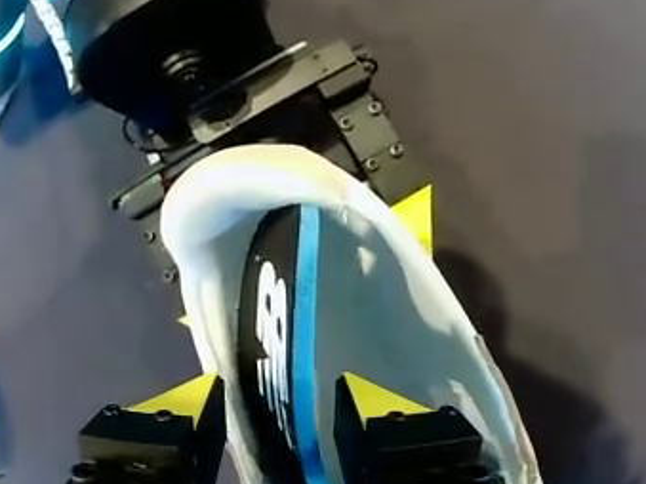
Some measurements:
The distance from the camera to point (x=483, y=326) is 19.0 centimeters.
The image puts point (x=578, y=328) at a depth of 17.8 centimeters.
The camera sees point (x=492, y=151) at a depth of 19.5 centimeters.
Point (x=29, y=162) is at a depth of 26.2 centimeters.
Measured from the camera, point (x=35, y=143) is 26.3 centimeters away.
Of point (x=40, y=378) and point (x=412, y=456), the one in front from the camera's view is point (x=412, y=456).
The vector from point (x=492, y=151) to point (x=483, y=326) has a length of 9.0 centimeters.
